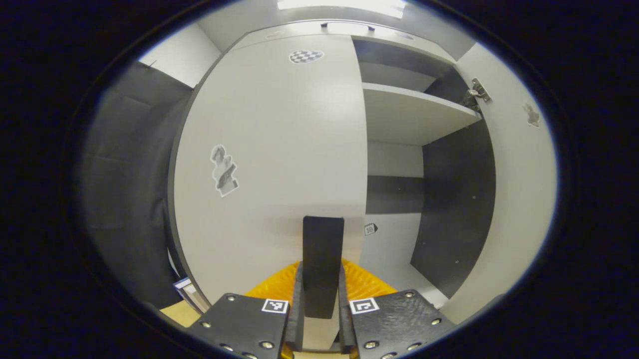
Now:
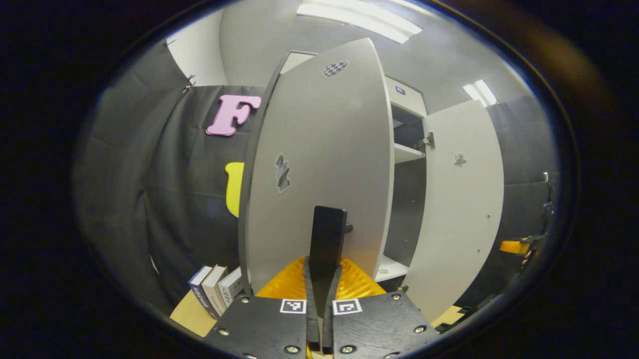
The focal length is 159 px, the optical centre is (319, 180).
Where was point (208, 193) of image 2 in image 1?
hidden
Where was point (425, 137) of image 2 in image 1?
[470, 88]
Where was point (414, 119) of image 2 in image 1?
[443, 68]
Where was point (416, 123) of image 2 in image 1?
[449, 74]
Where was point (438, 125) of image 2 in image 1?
[477, 67]
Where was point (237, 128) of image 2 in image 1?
hidden
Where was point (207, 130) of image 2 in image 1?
hidden
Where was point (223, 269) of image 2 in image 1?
hidden
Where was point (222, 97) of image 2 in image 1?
hidden
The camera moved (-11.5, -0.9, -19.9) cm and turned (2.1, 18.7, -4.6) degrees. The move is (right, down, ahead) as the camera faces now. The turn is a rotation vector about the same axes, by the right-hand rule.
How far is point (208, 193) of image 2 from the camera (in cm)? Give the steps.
Match in image 1: hidden, so can't triangulate
Depth ≈ 63.5 cm
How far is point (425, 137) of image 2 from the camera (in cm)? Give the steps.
Match in image 1: (470, 88)
Lens distortion: too large to triangulate
Depth ≈ 43.7 cm
